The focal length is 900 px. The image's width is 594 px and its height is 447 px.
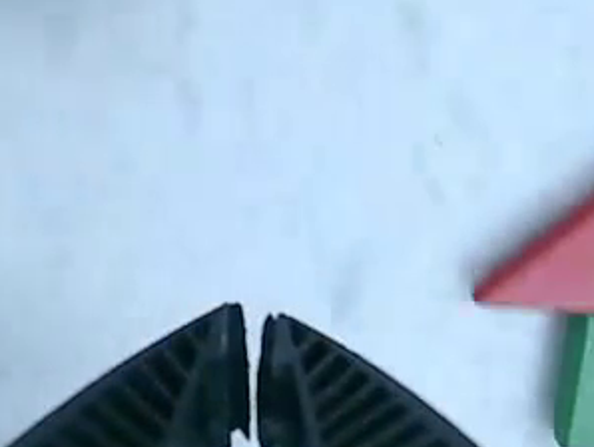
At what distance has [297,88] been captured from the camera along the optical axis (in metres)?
0.189

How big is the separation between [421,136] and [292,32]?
0.116 feet

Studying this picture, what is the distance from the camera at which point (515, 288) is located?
0.200 m

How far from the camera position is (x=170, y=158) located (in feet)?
0.635

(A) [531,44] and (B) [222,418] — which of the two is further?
(A) [531,44]

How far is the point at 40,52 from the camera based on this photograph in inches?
7.34

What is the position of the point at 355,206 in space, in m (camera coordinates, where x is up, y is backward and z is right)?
(0.004, -0.198, 0.013)

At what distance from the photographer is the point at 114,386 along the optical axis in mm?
110

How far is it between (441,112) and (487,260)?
35 mm

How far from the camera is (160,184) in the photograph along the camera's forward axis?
19.5 cm

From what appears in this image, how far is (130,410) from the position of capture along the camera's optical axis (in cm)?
10.7

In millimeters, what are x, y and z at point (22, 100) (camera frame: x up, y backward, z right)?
(26, -190, -58)

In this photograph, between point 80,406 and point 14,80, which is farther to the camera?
point 14,80

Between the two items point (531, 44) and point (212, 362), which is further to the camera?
point (531, 44)

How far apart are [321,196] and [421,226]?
0.023 m

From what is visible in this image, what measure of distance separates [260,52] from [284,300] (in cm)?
5.6

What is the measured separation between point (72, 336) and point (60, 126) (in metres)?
0.049

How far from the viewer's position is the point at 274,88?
189 millimetres

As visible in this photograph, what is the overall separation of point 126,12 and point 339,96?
48 mm

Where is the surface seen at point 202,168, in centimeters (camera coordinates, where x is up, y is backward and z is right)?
(1.2, -19.4, -2.0)

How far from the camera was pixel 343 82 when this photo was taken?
0.189 meters
